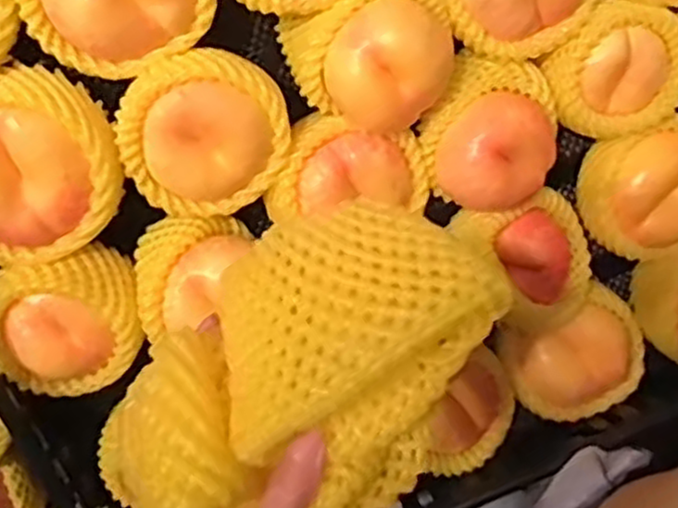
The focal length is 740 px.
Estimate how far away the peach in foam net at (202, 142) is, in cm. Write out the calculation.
Edge pixels: (114, 129), (291, 129)
Real size ≈ 11.2 cm
Apparent size = 291 − 114 = 177 px
Depth = focal length × real size ÷ apparent size = 740 × 11.2 ÷ 177 = 46.8 cm
